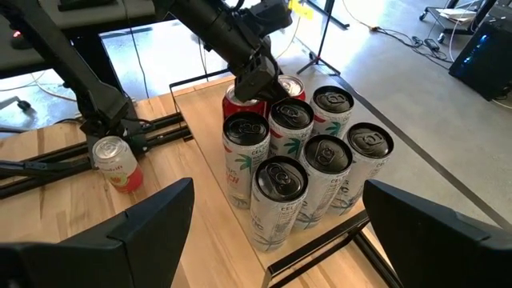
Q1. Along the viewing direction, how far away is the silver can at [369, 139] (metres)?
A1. 0.302 metres

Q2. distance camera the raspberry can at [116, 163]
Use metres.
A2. 0.483 metres

